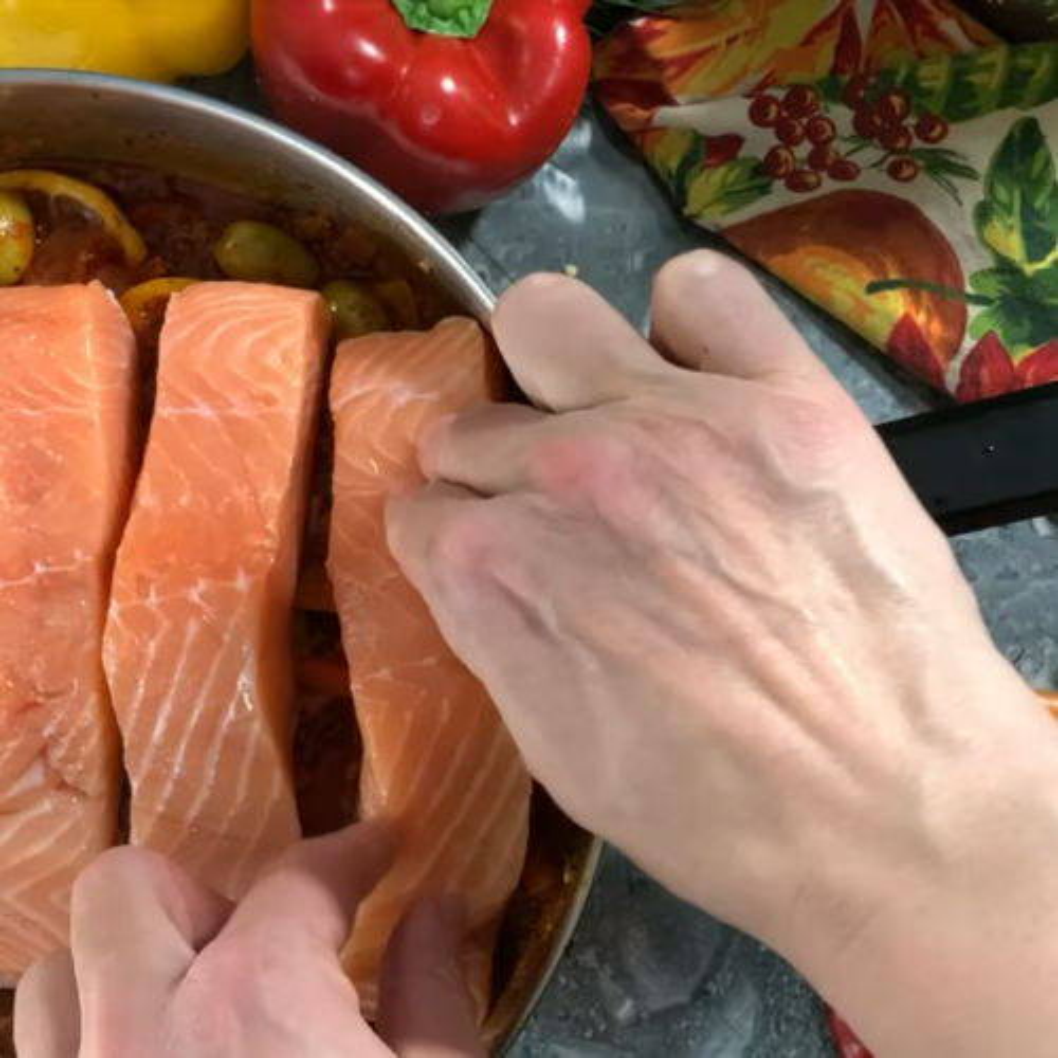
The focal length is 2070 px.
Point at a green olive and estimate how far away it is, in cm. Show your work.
Position in the image: (265, 257)
Edges: (216, 244), (318, 271)
Apparent span = √((318 − 216)² + (271 − 244)²) = 106 px
True span ≈ 2.7 cm
Depth = focal length × true span / apparent span = 2070 × 2.7 / 106 = 52.7 cm
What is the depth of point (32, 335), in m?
0.49
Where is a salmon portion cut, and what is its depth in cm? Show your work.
Position in the image: (411, 657)
Edges: (386, 339), (481, 1006)
Apparent span = √((481 − 386)² + (1006 − 339)²) = 674 px
True span ≈ 15.5 cm
Depth = focal length × true span / apparent span = 2070 × 15.5 / 674 = 47.6 cm
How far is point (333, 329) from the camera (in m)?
0.53
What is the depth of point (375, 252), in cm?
52.7
